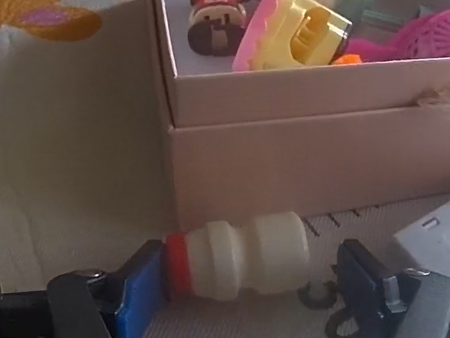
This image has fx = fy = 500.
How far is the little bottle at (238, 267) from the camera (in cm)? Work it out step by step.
True size ≈ 2.1 cm
Endpoints: (233, 225), (241, 291)
Size in the image = √((241 − 233)² + (291 − 225)²) = 66 px
Distance from the camera = focal length × true size ÷ size in the image = 500 × 2.1 ÷ 66 = 15.9 cm
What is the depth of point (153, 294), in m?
0.118
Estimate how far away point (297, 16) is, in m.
0.219
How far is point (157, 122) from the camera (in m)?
0.224
